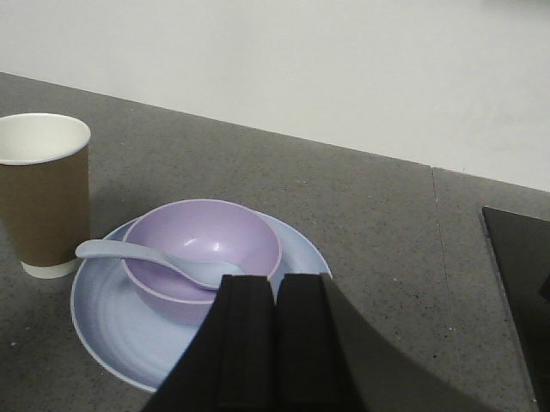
Query: Do you think point [424, 233] or point [300, 303] is closer to the camera?
Result: Point [300, 303]
Query: What's the camera's distance to point [504, 289]? No need to be exact.
Result: About 450mm
Query: Point [259, 237] — depth? No need to be exact.
Result: About 400mm
Query: Checking: how far is point [67, 66] from my camera right now? No need to be exact.
Result: About 755mm
Query: How far away from the viewer does point [163, 53] sit? No need to be exact.
Result: About 699mm
